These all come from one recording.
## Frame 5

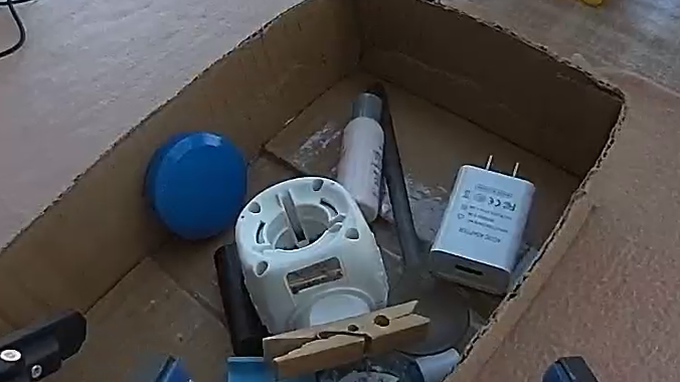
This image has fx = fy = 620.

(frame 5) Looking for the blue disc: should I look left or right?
Left.
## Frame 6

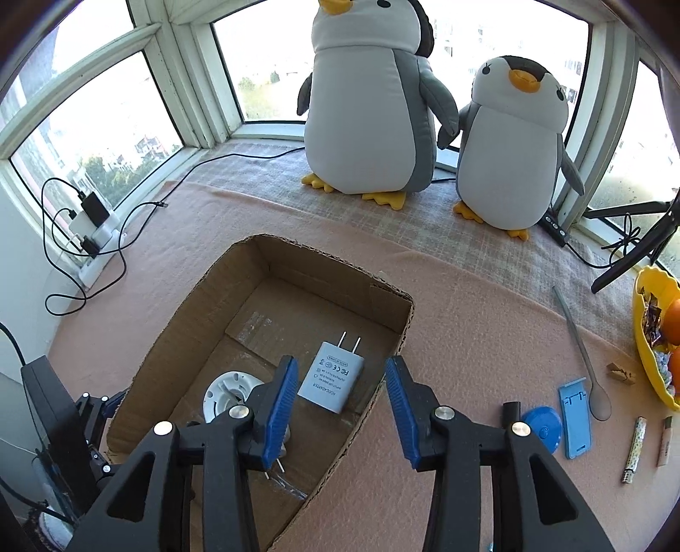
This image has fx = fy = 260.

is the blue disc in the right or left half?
Right.
